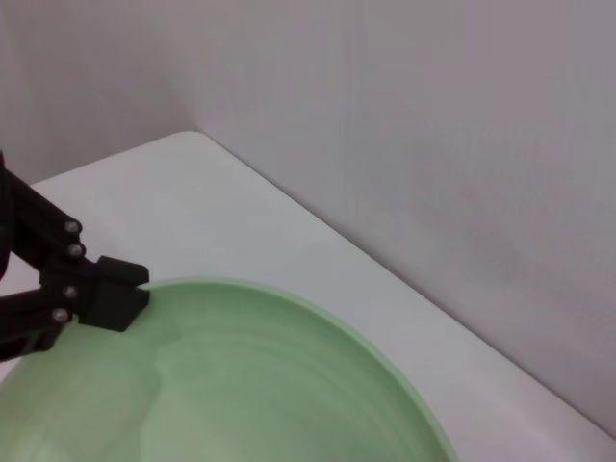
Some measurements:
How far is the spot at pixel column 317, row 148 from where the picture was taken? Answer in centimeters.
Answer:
In this image, the depth of the spot at pixel column 317, row 148 is roughly 49.7 cm.
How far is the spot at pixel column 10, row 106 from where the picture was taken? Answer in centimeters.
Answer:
In this image, the depth of the spot at pixel column 10, row 106 is roughly 92.2 cm.
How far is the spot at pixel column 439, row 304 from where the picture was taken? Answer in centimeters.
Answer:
In this image, the depth of the spot at pixel column 439, row 304 is roughly 46.9 cm.
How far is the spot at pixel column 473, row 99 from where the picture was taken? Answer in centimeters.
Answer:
In this image, the depth of the spot at pixel column 473, row 99 is roughly 35.7 cm.
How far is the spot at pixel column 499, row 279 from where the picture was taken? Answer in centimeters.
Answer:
In this image, the depth of the spot at pixel column 499, row 279 is roughly 40.9 cm.
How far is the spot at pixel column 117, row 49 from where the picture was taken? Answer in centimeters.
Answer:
In this image, the depth of the spot at pixel column 117, row 49 is roughly 68.2 cm.
